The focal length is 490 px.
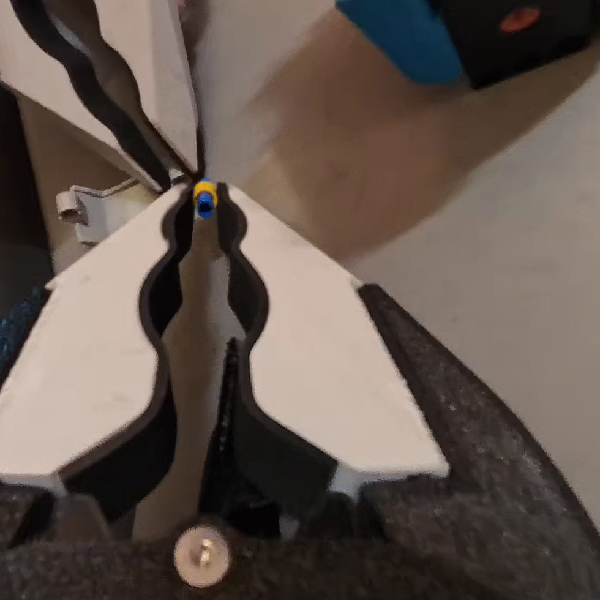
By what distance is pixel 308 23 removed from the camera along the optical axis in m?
0.152

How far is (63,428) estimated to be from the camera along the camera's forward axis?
0.066m

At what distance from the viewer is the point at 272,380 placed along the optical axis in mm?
78

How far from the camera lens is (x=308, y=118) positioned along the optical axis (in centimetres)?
14.8

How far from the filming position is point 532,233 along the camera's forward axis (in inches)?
4.70

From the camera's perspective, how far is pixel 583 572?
0.064 meters

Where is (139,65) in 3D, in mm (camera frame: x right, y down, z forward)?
(-48, -70, 133)

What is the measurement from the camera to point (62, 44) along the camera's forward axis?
139 millimetres

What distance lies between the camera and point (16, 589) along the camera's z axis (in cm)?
4.8

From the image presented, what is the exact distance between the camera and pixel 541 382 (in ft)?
0.380
